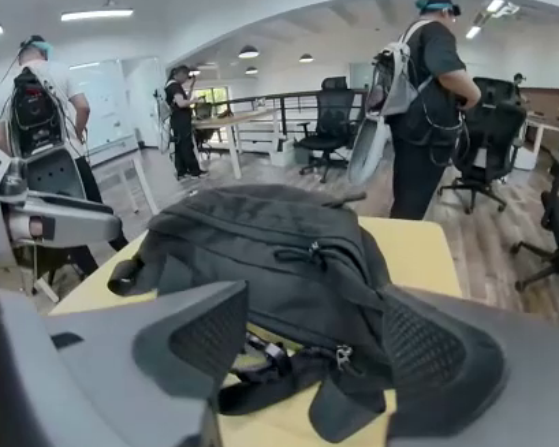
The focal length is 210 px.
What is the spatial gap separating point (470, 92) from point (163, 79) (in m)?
5.698

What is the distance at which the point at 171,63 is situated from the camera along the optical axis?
373.2 cm

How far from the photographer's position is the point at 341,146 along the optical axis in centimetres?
208.0

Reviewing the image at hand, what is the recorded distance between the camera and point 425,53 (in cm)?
54.8

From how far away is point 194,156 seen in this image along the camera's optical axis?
9.152 ft

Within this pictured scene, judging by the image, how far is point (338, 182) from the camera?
2.245 meters

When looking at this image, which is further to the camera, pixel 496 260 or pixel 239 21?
pixel 239 21

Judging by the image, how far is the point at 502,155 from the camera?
3.110 feet

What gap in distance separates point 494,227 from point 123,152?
3101 mm

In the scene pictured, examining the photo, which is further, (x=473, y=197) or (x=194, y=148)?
(x=194, y=148)

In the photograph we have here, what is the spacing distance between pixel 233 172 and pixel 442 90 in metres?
2.764

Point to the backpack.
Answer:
(271,244)

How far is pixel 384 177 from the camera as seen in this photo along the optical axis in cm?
221.4

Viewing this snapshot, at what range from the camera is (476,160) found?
111.6cm

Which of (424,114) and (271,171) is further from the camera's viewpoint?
(271,171)

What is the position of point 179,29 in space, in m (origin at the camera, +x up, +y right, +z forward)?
(3.924, -2.334, 3.057)

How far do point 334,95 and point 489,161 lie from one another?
1.828 m

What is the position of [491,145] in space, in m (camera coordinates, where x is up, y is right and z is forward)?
(0.514, 1.565, 0.971)
